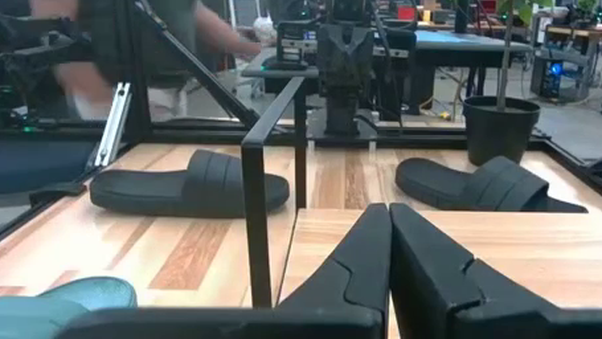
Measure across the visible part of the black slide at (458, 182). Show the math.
True size ≈ 19.4 cm
Opposite edges: (396, 181), (548, 185)
Apparent size = √((548 - 396)² + (185 - 181)²) = 152 px
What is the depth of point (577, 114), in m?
3.89
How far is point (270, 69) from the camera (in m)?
1.08
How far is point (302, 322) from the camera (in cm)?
3.5
